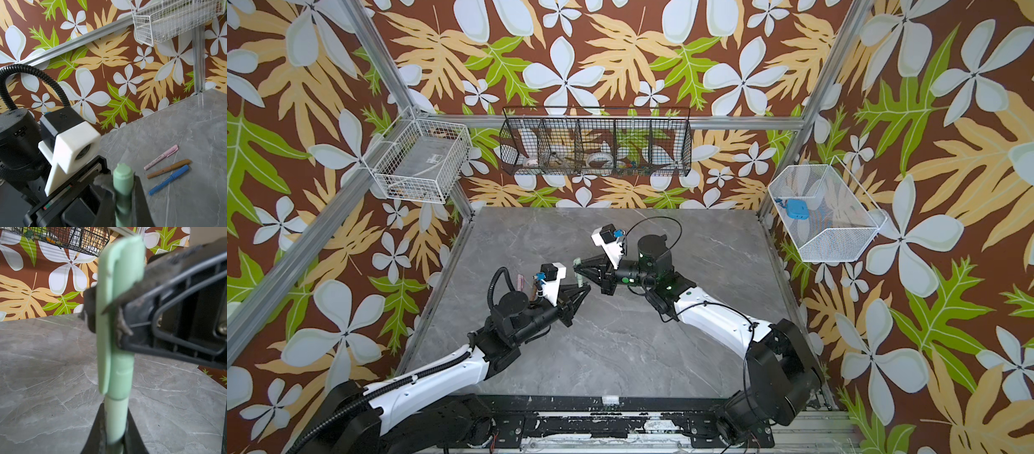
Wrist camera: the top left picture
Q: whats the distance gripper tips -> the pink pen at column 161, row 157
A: 37.6 cm
